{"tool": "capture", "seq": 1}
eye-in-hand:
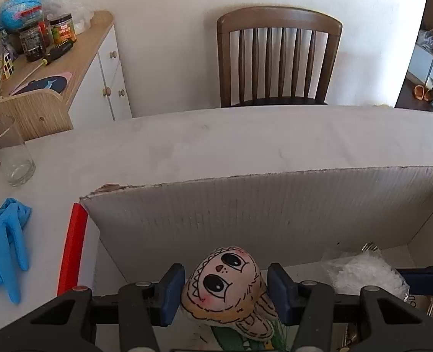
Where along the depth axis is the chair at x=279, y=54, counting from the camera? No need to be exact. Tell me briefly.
Maybe 964mm.
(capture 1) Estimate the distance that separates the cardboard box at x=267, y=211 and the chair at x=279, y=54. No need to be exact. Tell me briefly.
Looks like 931mm.
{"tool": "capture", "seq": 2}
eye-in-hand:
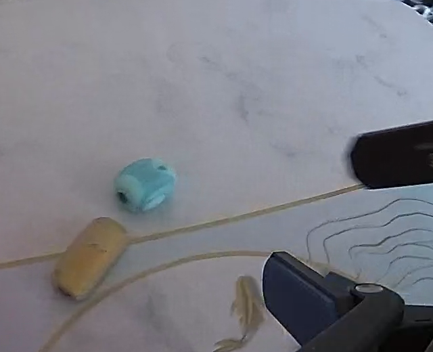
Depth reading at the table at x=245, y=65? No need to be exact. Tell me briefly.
Maybe 437mm.
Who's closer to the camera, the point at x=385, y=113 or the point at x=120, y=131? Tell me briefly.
The point at x=120, y=131 is in front.
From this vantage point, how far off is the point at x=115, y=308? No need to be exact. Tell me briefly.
Approximately 259mm.
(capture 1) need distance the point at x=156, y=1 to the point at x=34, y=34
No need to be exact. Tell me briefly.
418mm or so.
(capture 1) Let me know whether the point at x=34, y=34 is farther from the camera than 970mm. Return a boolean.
False
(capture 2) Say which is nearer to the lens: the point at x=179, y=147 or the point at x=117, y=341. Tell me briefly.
That's the point at x=117, y=341.
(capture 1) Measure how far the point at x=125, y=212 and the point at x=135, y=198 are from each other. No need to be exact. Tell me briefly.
They're about 14mm apart.
